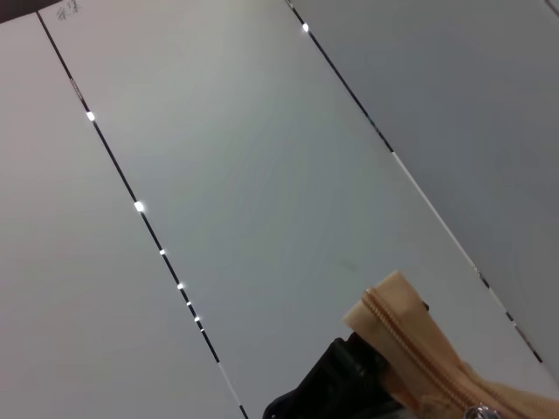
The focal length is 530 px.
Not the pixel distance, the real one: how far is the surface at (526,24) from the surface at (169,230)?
0.56 m

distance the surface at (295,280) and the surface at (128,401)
0.29 m

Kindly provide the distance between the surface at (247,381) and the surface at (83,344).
0.24 m

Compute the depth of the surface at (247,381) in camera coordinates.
0.76 m

